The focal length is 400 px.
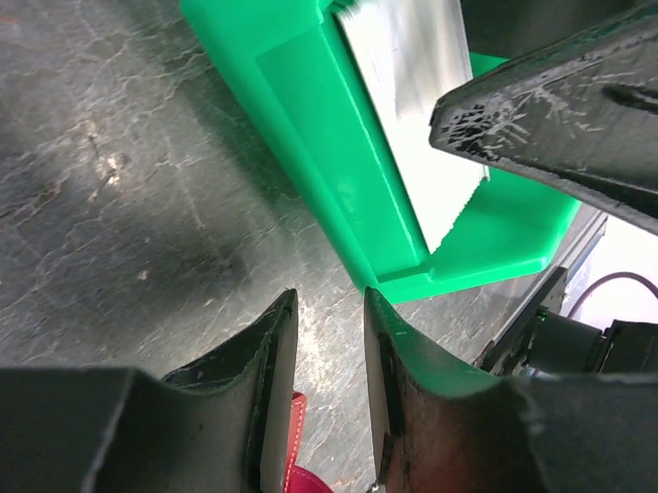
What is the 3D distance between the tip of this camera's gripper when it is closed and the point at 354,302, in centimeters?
5.4

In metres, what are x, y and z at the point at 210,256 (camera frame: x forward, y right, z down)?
(0.135, -0.042, 0.003)

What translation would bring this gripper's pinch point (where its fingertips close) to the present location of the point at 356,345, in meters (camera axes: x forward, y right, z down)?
(0.064, 0.013, 0.032)

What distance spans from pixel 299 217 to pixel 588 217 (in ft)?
1.657

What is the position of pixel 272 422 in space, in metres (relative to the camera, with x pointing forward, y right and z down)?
(0.086, -0.013, 0.038)

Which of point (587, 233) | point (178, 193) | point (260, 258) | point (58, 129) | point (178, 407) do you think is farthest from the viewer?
point (587, 233)

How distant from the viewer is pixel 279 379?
94mm

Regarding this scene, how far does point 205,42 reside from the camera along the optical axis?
0.294 ft

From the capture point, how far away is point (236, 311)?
14.9 cm

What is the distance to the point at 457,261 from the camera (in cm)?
14.7

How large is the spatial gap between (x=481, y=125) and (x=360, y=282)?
7.7cm

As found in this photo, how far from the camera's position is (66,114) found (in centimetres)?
9.6

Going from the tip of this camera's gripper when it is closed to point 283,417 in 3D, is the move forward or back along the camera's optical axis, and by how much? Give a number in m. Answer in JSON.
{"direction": "back", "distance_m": 0.047}

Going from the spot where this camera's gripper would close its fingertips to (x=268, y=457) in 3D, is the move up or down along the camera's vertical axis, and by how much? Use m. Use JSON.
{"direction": "down", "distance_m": 0.023}

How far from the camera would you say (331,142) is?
0.107m

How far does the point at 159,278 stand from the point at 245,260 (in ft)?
0.102

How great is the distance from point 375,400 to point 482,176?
96 mm

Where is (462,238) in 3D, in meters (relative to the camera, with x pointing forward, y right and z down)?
(0.151, 0.048, -0.003)

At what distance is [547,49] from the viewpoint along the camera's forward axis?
82 millimetres

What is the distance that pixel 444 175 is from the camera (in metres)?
0.132

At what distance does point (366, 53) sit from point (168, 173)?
0.215ft

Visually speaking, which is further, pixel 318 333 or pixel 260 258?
pixel 318 333

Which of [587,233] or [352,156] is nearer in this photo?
[352,156]

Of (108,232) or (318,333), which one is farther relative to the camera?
(318,333)

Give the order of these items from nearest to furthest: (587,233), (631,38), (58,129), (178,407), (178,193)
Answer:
1. (178,407)
2. (631,38)
3. (58,129)
4. (178,193)
5. (587,233)

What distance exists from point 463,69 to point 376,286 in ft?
0.257

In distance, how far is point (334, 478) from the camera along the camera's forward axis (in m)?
0.234
